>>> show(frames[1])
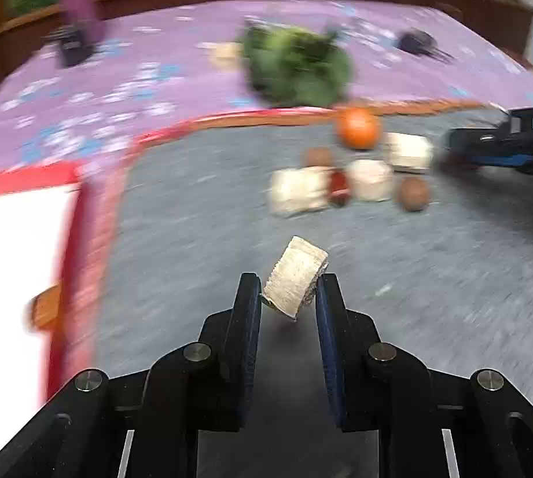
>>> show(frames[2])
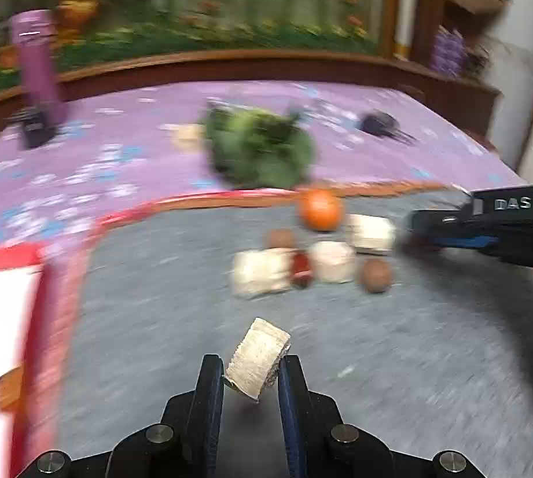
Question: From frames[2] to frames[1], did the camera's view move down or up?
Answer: Down.

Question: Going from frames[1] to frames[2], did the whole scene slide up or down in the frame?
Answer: Down.

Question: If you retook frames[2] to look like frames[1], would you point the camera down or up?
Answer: Down.

